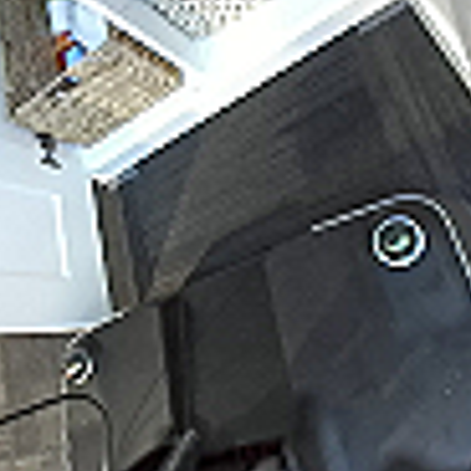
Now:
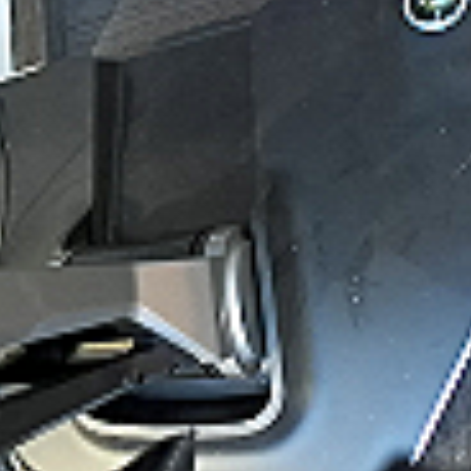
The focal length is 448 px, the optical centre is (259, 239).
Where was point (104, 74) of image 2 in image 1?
[169, 311]
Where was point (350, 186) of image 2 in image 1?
[364, 405]
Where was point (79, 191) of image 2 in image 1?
[161, 416]
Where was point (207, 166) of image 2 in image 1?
[254, 384]
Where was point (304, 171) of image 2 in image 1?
[325, 393]
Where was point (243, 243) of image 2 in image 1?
out of view
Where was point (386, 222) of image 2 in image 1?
[398, 438]
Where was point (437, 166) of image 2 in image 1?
[431, 383]
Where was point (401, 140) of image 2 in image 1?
[397, 362]
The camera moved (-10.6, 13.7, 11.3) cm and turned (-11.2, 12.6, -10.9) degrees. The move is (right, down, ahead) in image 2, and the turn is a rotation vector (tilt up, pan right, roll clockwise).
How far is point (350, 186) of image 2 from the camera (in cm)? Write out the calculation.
Same point in image 1: (364, 405)
Lens distortion: small
Without the rotation = (364, 405) rotated by (11.2, -12.6, 10.9) degrees = (238, 315)
Parallax in y = 315 − 186 = 129 px
Pixels from centre = 315 − 239 = 76 px
Depth = (focal length × move down − pixels from centre × move ahead) / parallax = (448 × 13.7 − 76 × 11.3) / 129 = (6137.6 − 858.8) / 129 = 5278.8 / 129 = 40.9 cm
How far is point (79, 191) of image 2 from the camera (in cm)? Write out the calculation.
Same point in image 1: (161, 416)
Lens distortion: small
Without the rotation = (161, 416) rotated by (11.2, -12.6, 10.9) degrees = (34, 300)
Parallax in y = 300 − 191 = 109 px
Pixels from centre = 300 − 239 = 61 px
Depth = (focal length × move down − pixels from centre × move ahead) / parallax = (448 × 13.7 − 61 × 11.3) / 109 = (6137.6 − 689.3) / 109 = 5448.3 / 109 = 50.0 cm
